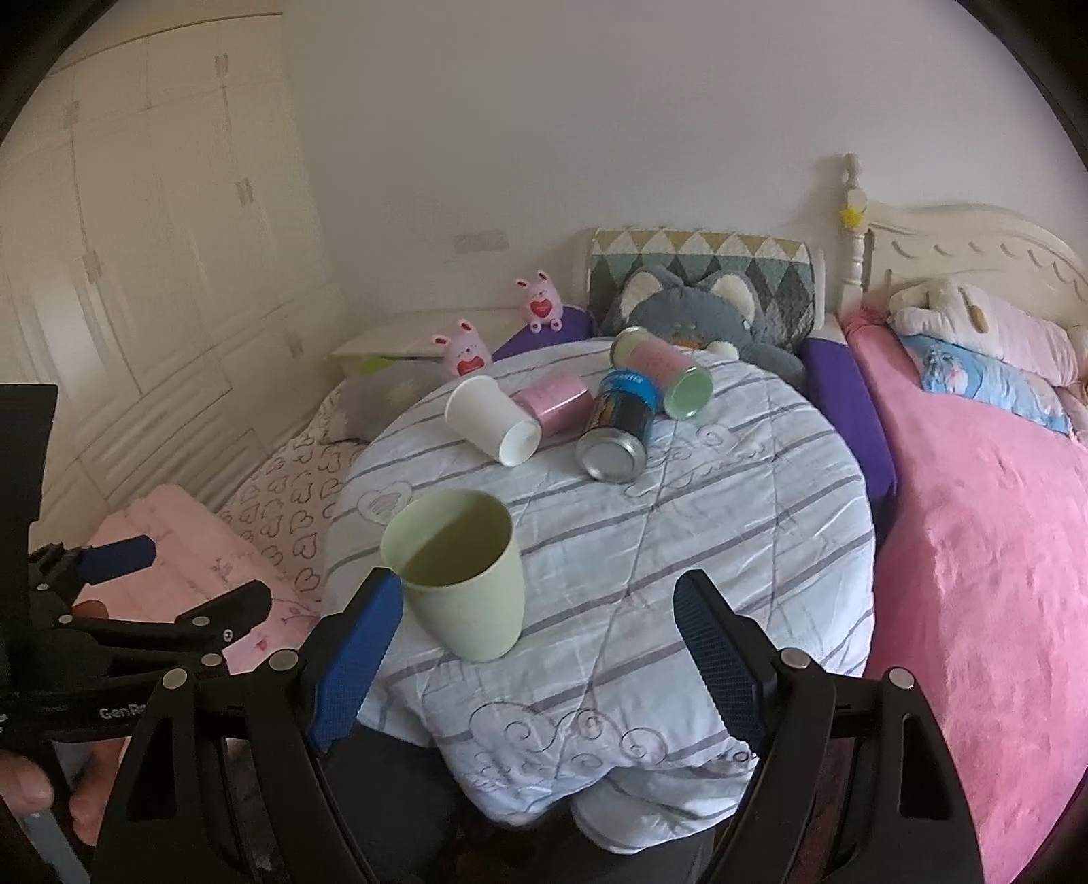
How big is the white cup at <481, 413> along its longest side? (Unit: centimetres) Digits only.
10.5
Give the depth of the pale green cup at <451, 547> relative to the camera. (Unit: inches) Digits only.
10.6
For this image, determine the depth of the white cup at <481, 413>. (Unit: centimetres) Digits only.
41.2
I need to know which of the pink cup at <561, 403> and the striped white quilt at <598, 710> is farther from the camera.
pink cup
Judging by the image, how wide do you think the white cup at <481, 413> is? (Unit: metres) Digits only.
0.058
